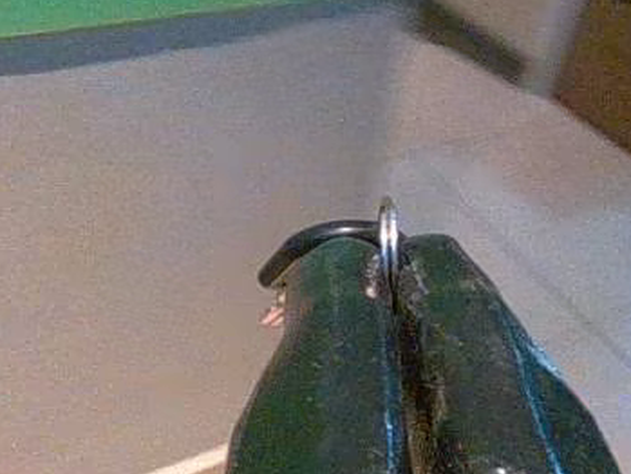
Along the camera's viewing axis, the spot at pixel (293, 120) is 57 centimeters out.
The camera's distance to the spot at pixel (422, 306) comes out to 8 centimeters.
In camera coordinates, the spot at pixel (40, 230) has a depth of 54 centimeters.
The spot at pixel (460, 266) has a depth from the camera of 8 centimeters.
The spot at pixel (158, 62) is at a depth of 49 centimeters.
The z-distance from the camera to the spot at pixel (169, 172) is 55 centimeters.
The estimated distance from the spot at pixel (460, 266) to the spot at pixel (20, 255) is 52 centimeters.
